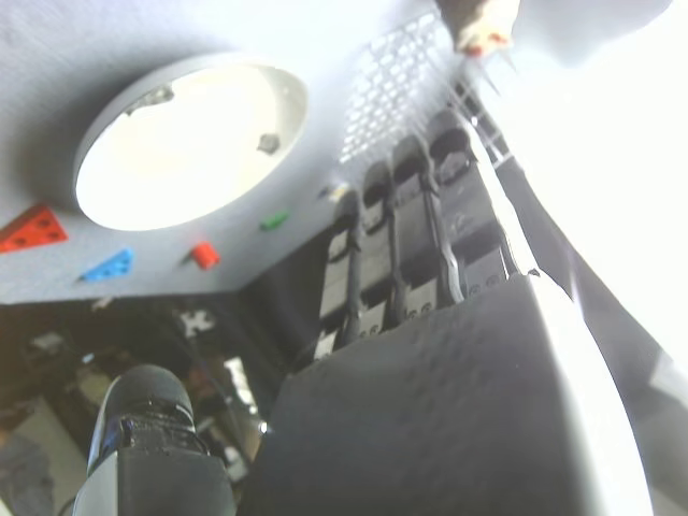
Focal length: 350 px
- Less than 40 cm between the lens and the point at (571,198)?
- No
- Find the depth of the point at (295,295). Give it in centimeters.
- 102.2 cm
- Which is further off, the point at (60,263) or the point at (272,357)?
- The point at (272,357)
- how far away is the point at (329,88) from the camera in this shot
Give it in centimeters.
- 35.8 cm
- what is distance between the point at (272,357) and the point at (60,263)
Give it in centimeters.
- 84.8 cm
